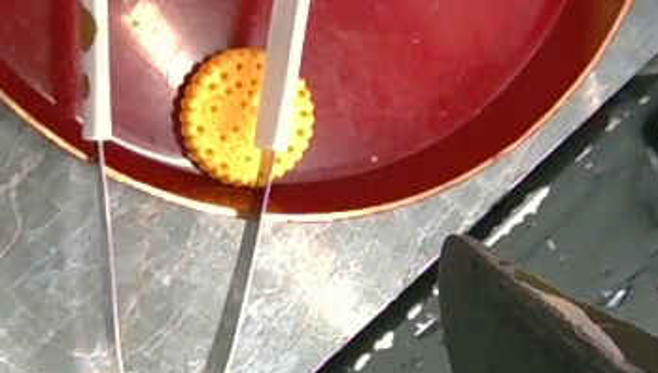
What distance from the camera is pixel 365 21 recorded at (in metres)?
0.312

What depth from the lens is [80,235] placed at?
0.279m

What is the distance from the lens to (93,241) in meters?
0.282

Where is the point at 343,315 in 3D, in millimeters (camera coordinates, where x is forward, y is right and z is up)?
(327, 4, -50)

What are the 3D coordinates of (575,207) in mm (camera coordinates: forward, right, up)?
(368, 103, -8)

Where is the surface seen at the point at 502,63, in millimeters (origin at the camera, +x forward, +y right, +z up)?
(340, 67, 50)

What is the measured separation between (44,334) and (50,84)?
87 mm

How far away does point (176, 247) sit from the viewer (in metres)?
0.295

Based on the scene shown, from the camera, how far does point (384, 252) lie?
0.332 metres

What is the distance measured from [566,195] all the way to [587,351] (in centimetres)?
27.7

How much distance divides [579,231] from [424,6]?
122mm

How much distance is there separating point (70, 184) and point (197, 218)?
0.157 feet

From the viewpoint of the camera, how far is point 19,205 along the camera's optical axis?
0.269 metres

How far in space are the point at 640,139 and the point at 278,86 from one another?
18.8 cm

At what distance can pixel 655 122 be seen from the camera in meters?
0.377

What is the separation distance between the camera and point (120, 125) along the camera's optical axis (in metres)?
0.276

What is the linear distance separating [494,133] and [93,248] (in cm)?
15.7

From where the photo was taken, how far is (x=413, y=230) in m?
0.336
